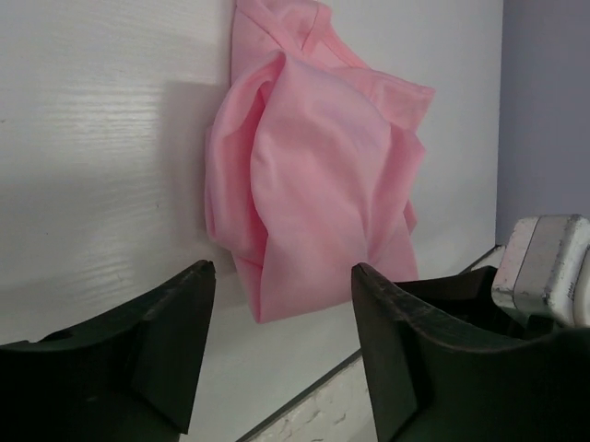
What's the camera depth reading for the point at (345, 200)? Roughly is fine.
The z-distance from the camera to the point at (345, 200) is 10 in.
Determine the distance from the point at (345, 200) to the point at (67, 324). Roughly is fine.
The point at (345, 200) and the point at (67, 324) are 8 in apart.
Is the point at (67, 324) or the point at (567, 312) the nearer one?
For the point at (67, 324) versus the point at (567, 312), closer to the camera is the point at (67, 324).
For this image, determine the depth of the point at (474, 122). Roughly is fine.
Seen from the camera, the point at (474, 122) lies at a depth of 23 in.
Give me the depth of the point at (564, 206). Roughly is fine.
The distance from the camera to the point at (564, 206) is 26 in.
Which is farther from the spot the photo was taken from, the point at (70, 145) or the point at (170, 195)?
Of the pair the point at (70, 145) and the point at (170, 195), the one farther out is the point at (170, 195).
How far do you reckon the point at (70, 145) is from the point at (474, 122)? Roughly is fine.
distance from the point at (70, 145) to the point at (474, 122) is roughly 23 in
